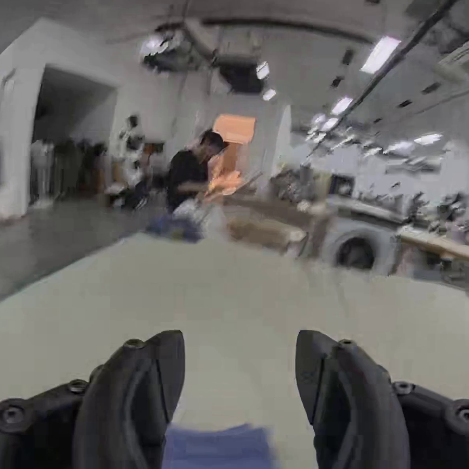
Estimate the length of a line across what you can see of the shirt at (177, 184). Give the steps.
Physical size: about 42.9 cm
Edges: (166, 198), (198, 159)
Apparent size = sqrt((198 - 166)^2 + (198 - 159)^2) = 50 px
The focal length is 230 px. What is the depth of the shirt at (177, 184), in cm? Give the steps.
Depth = focal length * physical size / apparent size = 230 * 42.9 / 50 = 197.3 cm
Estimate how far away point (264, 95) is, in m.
5.95
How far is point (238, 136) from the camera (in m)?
6.45
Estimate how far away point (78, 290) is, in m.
0.54
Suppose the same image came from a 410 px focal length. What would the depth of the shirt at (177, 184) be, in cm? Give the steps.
Depth = focal length * physical size / apparent size = 410 * 42.9 / 50 = 351.8 cm
